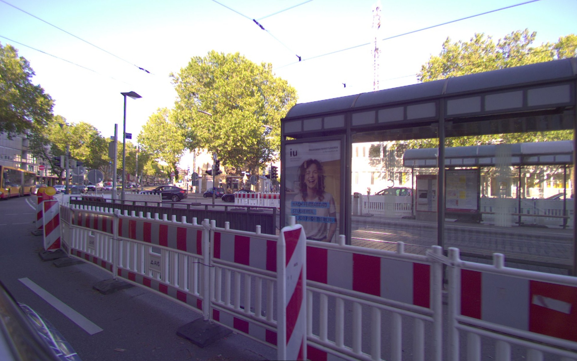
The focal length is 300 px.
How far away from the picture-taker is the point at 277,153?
5218 cm

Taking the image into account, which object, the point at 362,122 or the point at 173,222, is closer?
the point at 362,122

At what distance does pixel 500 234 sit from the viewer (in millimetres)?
10012

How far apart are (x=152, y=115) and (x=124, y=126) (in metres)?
65.5

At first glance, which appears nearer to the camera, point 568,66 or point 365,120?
point 568,66

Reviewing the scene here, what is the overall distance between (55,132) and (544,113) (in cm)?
8631

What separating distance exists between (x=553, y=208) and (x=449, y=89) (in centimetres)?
1076

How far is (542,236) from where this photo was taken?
944 centimetres

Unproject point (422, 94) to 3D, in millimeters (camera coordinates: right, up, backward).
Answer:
(1954, 1164, -4243)

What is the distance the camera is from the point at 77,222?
17.9 ft

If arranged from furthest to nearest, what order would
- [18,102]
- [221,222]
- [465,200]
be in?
[18,102], [465,200], [221,222]

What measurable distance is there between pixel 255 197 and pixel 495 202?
1156cm

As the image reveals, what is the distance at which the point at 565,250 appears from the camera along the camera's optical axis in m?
7.58

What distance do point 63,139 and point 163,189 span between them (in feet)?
183

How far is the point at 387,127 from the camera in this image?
6153 millimetres

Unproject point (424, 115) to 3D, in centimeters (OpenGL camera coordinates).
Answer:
(197, 87, -421)

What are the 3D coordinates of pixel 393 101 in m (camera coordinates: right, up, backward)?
(1.63, 1.12, -4.44)

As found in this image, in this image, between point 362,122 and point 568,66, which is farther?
point 362,122

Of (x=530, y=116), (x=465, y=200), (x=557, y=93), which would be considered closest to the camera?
(x=557, y=93)

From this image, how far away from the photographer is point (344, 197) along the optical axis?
4.85m

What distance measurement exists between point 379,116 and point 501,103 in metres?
1.53

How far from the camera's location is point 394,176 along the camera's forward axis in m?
4.55

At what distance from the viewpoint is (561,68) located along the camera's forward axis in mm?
3531
